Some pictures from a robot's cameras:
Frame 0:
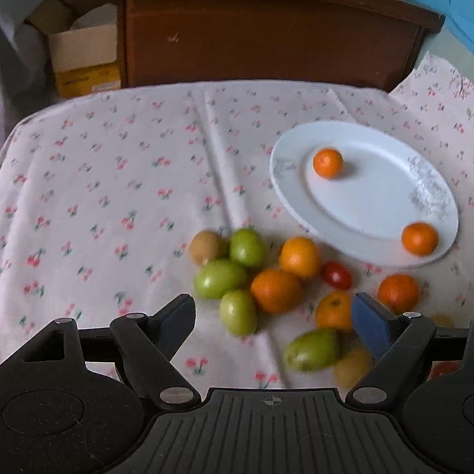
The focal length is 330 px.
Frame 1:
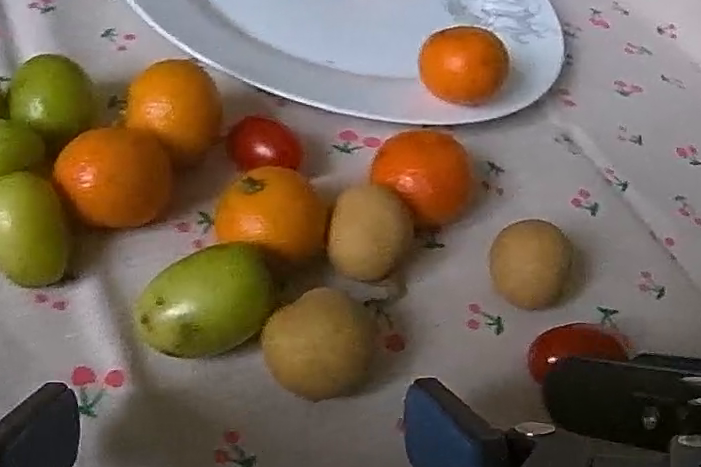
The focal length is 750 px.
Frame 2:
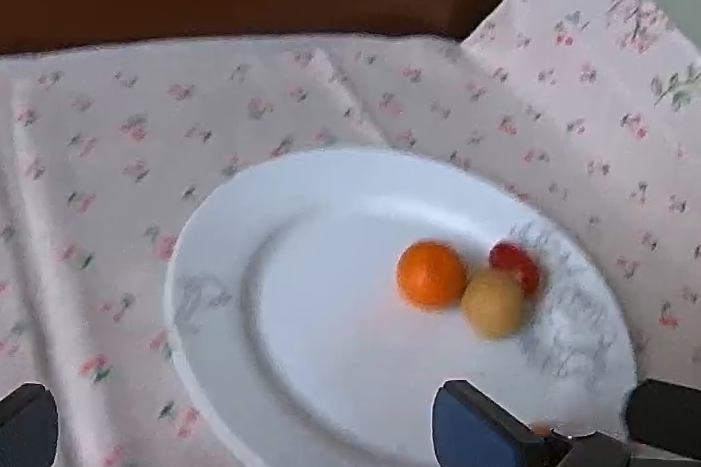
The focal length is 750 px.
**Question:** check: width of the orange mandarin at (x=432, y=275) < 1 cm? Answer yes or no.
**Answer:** no

